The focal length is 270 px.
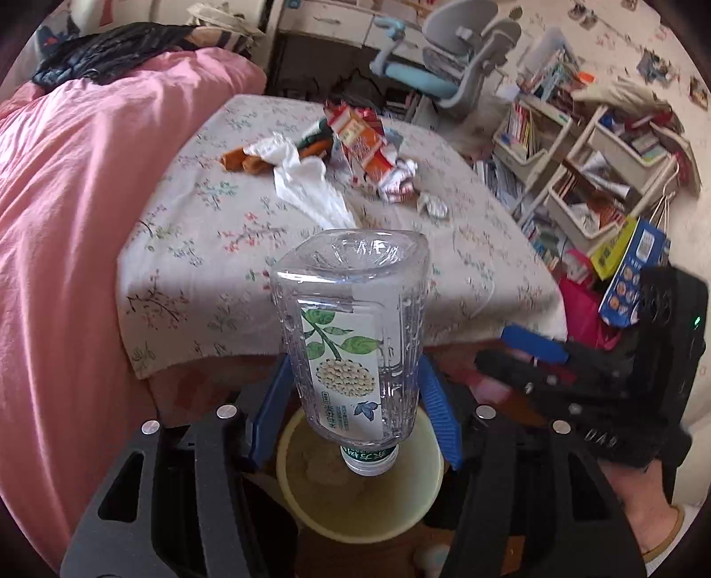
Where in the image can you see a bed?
(70, 244)

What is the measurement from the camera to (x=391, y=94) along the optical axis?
1.532 meters

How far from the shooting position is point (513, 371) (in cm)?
12.9

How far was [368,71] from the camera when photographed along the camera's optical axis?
1.389 meters

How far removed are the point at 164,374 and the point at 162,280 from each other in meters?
0.118

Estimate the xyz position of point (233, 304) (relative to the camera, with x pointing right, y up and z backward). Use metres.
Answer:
(-0.090, -0.011, -0.190)

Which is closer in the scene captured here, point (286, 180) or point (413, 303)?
point (413, 303)

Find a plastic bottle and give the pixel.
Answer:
(351,351)

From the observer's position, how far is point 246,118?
0.361 m

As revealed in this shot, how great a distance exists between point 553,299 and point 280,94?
160.0 cm

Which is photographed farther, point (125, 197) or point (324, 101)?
point (324, 101)

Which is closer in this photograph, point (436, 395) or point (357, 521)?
point (436, 395)

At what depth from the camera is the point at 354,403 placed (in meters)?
0.106

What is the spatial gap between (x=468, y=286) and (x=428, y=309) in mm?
49

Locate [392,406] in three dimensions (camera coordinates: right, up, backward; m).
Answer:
(0.016, -0.050, -0.108)

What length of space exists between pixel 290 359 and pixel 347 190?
23.7cm

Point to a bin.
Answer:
(360,489)

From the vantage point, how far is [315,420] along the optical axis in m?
0.118

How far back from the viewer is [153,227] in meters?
0.181

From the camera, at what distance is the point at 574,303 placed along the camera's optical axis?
0.584 metres
